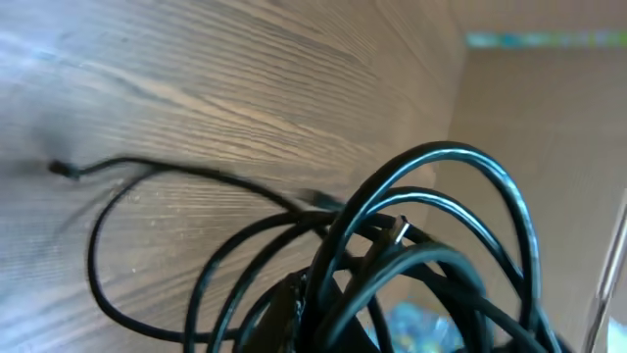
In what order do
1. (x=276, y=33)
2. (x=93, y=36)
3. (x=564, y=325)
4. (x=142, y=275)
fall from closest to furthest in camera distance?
1. (x=93, y=36)
2. (x=142, y=275)
3. (x=276, y=33)
4. (x=564, y=325)

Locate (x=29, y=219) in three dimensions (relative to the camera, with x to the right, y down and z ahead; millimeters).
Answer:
(-188, 28, 208)

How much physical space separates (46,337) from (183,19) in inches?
10.43

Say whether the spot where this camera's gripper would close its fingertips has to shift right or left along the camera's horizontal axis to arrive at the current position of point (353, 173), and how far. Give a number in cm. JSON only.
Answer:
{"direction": "right", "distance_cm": 6.7}

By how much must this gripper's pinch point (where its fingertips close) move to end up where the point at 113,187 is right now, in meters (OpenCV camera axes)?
(-0.155, -0.025, 0.150)

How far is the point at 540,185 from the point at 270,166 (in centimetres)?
77.2

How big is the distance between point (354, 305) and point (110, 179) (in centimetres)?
24.0

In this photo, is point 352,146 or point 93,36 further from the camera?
point 352,146

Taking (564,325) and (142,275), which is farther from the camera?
(564,325)

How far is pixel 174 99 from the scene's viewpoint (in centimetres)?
26.9

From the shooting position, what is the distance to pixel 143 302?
0.942ft

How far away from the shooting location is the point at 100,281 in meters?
0.253

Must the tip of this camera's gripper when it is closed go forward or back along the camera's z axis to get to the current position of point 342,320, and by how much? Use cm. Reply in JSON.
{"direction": "back", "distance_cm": 3.1}

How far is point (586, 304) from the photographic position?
0.753 m

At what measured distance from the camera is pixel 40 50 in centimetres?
19.5

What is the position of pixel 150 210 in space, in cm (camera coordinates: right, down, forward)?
(-14.1, 2.9, 27.3)

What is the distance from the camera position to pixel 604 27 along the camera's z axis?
0.720m

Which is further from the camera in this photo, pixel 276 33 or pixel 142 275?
pixel 276 33

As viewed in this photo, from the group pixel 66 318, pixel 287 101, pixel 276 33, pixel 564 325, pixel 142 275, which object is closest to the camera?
pixel 66 318

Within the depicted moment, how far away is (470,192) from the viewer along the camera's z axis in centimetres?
91.2

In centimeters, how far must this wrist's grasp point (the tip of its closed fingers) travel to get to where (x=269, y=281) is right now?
35.5

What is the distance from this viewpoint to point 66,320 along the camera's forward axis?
0.786ft

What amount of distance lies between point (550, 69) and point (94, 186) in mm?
1012

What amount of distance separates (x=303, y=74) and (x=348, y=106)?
0.118 meters

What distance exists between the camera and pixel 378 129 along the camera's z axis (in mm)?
587

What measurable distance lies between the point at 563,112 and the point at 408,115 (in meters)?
0.445

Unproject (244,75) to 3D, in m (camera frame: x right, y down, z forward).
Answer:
(-0.071, -0.102, 0.322)
